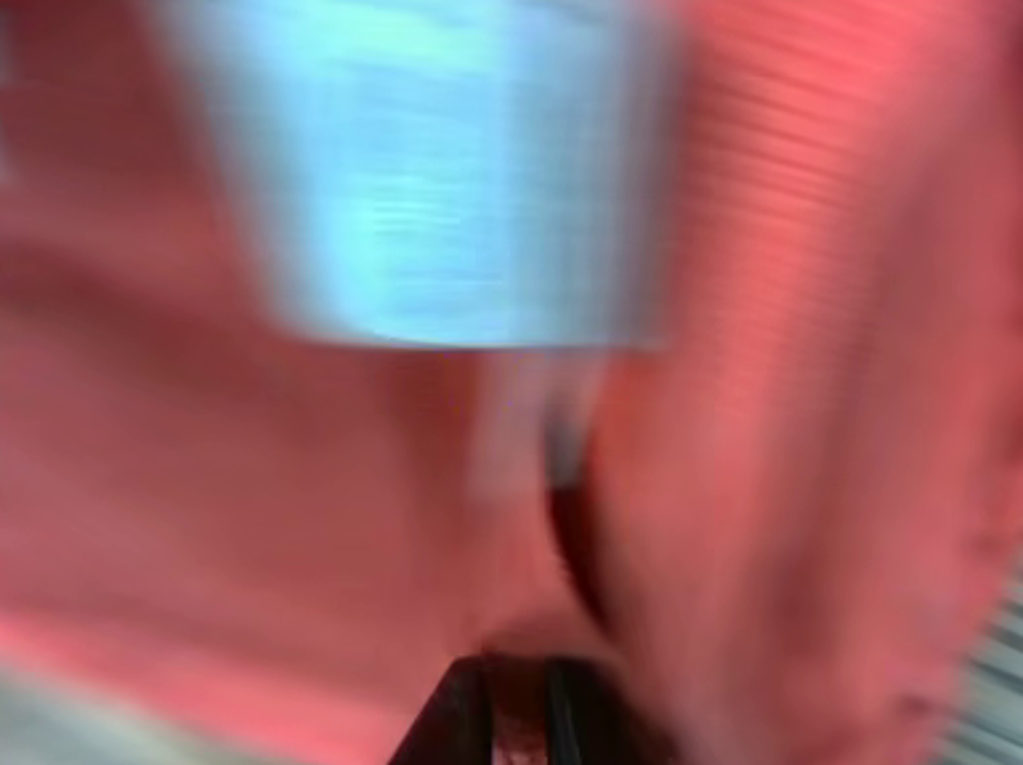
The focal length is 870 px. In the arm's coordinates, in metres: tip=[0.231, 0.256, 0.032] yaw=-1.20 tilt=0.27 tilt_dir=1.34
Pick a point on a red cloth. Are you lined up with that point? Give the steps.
Red cloth: at (235, 559)
Going straight down, the gripper lands at: (590, 555)
Offset right in the picture ≈ -0.056 m
Offset up in the picture ≈ -0.005 m
Picture right, in the arm's axes = (cos(yaw), sin(yaw)) = (cos(-1.20), sin(-1.20)) = (0.362, -0.932)
Picture up, in the arm's axes = (-sin(yaw), cos(yaw)) = (0.932, 0.362)
Move = offset right × picture right + offset up × picture up = -0.056 × (0.362, -0.932) + (-0.005) × (0.932, 0.362) = (-0.025, 0.050) m
Target = tip + move = (0.231, 0.256) + (-0.025, 0.050) = (0.206, 0.306) m
Length of the move = √((-0.025)² + 0.050²) = 0.056 m
Lined up (within 0.02 m)? 0.056 ≥ 0.02, so no
